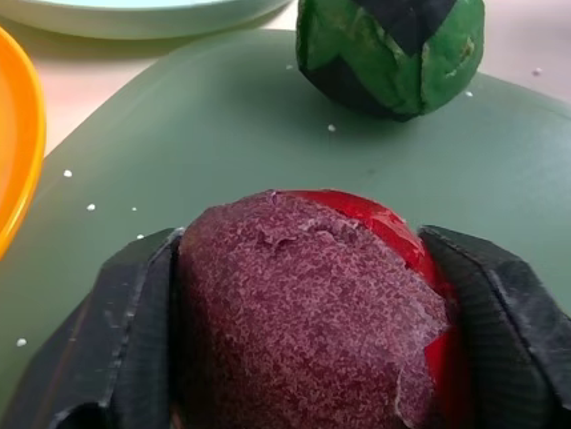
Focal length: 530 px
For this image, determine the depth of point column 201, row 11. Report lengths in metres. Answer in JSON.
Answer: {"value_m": 0.191}
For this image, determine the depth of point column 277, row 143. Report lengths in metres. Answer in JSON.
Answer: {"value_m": 0.170}
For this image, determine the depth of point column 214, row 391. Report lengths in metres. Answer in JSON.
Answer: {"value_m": 0.077}
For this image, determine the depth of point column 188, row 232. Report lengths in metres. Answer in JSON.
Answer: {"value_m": 0.092}
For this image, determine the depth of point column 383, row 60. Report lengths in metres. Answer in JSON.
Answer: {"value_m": 0.151}
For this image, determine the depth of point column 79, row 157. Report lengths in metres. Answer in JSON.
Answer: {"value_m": 0.157}
